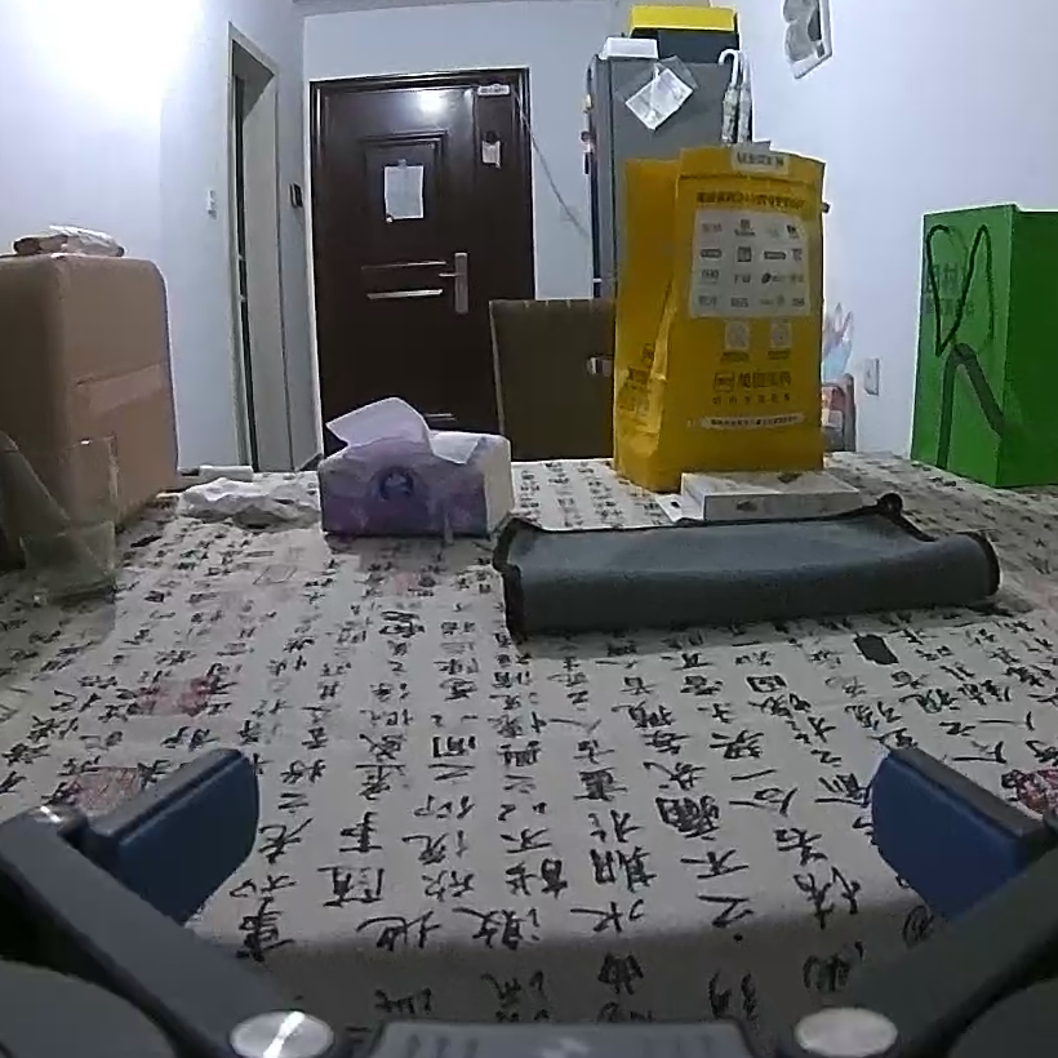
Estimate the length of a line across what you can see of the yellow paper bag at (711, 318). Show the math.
Physical size ~ 19.0 cm
Edge pixels: (619, 318), (821, 319)
Size in pixels = sqrt((821 - 619)**2 + (319 - 318)**2) = 202 px
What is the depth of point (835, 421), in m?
2.407
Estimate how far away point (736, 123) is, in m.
3.260
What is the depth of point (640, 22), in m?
3.321
